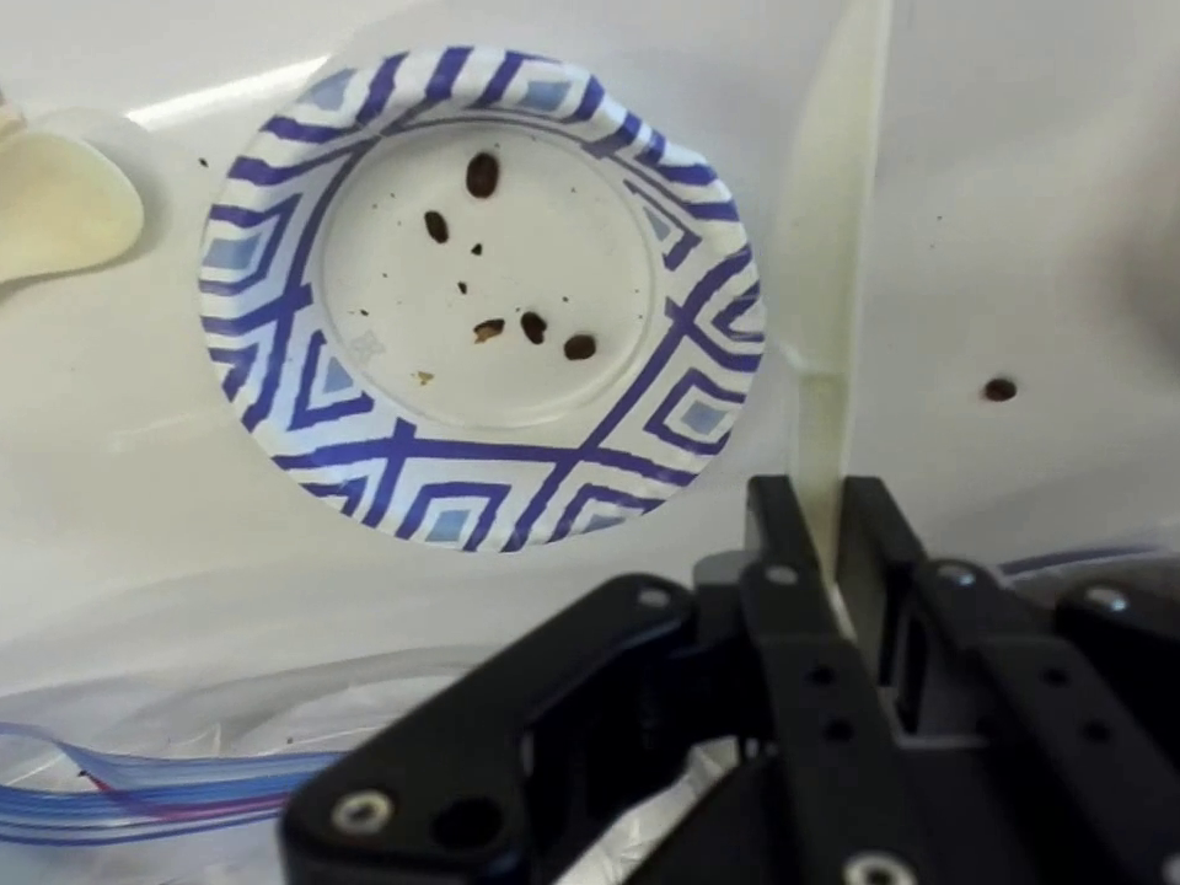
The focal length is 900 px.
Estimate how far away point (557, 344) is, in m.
0.287
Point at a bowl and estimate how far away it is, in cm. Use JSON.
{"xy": [479, 299], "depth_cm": 27.6}
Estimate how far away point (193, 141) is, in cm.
24.4
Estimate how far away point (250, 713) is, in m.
0.365
